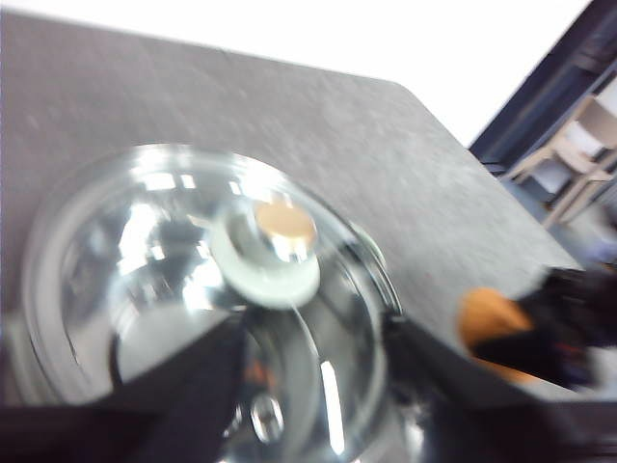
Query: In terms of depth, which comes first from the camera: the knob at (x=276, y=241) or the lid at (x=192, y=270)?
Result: knob
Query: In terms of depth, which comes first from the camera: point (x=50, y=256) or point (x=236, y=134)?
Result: point (x=50, y=256)
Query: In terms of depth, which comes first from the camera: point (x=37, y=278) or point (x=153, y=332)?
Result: point (x=37, y=278)
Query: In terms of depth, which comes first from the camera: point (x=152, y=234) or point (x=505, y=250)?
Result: point (x=152, y=234)
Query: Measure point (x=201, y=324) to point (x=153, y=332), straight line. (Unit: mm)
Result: 41
